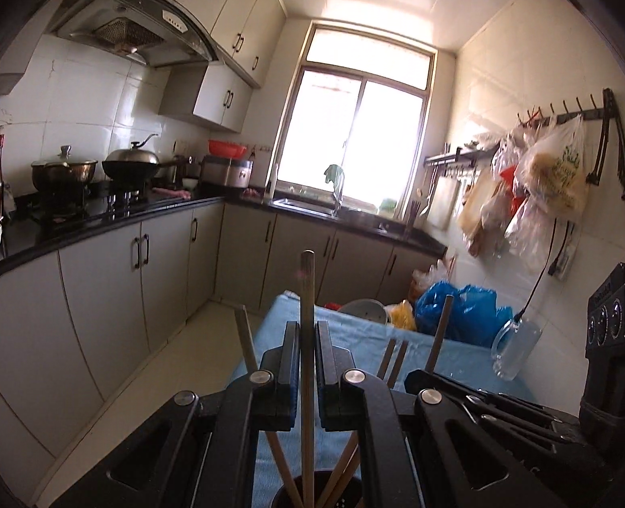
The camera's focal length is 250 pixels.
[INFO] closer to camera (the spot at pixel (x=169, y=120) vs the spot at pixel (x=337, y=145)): The spot at pixel (x=169, y=120)
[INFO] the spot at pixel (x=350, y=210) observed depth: 1.6 m
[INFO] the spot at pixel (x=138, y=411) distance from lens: 0.7 m
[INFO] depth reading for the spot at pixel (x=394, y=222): 1.9 m
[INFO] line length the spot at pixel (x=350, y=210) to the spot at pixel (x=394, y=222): 0.5 m
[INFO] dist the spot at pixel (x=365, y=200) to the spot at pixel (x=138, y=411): 2.1 m
